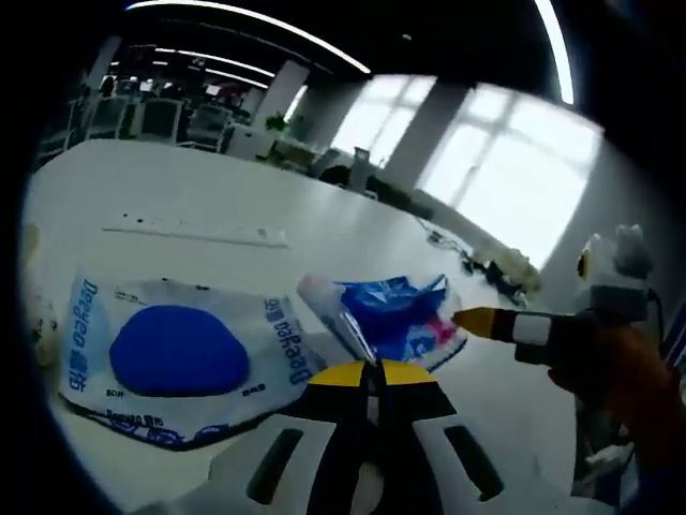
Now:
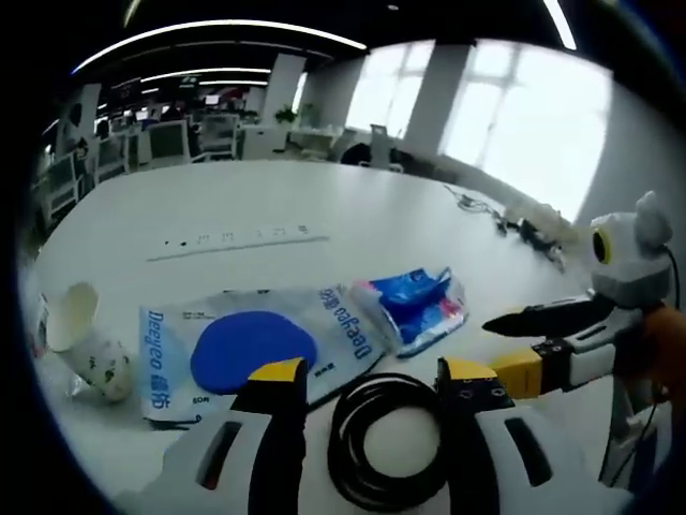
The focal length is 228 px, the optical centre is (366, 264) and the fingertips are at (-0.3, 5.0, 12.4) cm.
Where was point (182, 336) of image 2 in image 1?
[110, 316]
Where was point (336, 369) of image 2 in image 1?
[266, 391]
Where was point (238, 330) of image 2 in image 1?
[168, 324]
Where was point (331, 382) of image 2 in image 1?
[259, 406]
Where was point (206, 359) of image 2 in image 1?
[128, 349]
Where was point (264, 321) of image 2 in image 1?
[197, 320]
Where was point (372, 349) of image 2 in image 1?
[311, 374]
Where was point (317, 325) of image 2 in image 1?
[254, 337]
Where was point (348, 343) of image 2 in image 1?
[285, 364]
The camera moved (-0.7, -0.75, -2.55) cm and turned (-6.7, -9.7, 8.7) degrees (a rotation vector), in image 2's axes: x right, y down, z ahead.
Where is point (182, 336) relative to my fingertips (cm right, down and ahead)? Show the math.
In image 1: (110, 316)
Lens distortion: too large to triangulate
Depth: about 14.1 cm
Right of the camera: about -15.8 cm
Down from the camera: about 6.1 cm
From the fingertips = (right, down, depth) - fingertips = (-15.8, 6.1, 14.1) - (-0.3, 5.0, 12.4) = (-15.5, 1.1, 1.7) cm
Would the fingertips close on that exact spot? no
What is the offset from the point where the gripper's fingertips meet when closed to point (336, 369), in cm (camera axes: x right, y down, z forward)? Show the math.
In image 1: (266, 391)
Lens distortion: too large to triangulate
Depth: about 17.1 cm
Right of the camera: about -2.5 cm
Down from the camera: about 8.5 cm
From the fingertips = (right, down, depth) - fingertips = (-2.5, 8.5, 17.1) - (-0.3, 5.0, 12.4) = (-2.2, 3.5, 4.7) cm
Would the fingertips close on that exact spot? no
